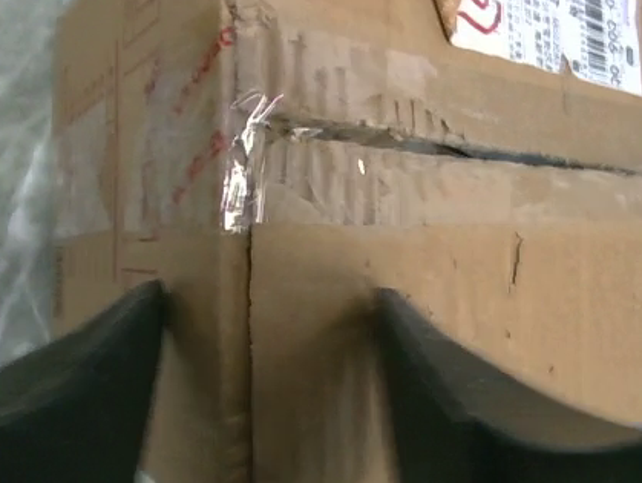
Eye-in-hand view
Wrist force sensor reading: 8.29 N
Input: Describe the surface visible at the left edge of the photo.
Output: It is a greyish surface with pale streaks, seen out of focus.
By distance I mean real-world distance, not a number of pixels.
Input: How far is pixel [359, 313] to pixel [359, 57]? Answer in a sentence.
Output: The vector from pixel [359, 313] to pixel [359, 57] has a length of 2.5 in.
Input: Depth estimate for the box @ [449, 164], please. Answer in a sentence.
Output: Seen from the camera, the box @ [449, 164] lies at a depth of 6.5 in.
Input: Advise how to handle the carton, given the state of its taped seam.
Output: Support it from underneath and avoid pulling on the seam, because it is partly open and the tape is wrinkled.
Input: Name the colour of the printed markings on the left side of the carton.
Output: Red
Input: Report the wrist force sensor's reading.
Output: 8.29 N
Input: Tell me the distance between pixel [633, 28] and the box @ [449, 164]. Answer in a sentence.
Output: The straight-line distance between pixel [633, 28] and the box @ [449, 164] is 4.8 in.
